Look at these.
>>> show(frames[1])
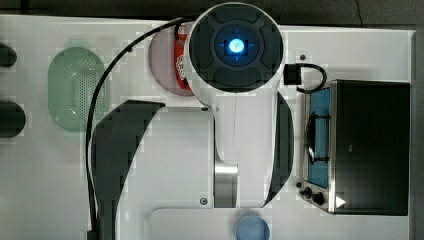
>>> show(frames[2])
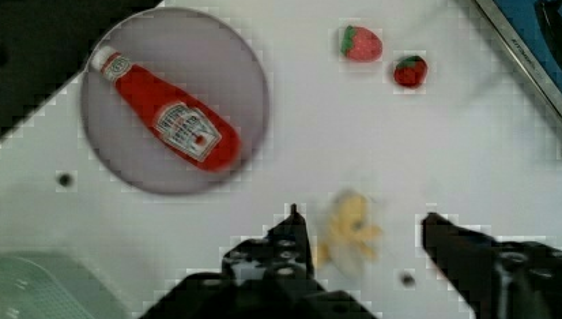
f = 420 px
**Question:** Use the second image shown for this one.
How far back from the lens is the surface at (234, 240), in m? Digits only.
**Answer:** 0.57

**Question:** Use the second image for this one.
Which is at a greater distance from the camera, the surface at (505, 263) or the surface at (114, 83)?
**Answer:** surface at (114, 83)

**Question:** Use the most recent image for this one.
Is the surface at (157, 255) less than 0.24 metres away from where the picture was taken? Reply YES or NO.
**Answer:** NO

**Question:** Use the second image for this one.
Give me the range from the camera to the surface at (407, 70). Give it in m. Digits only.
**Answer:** 0.57

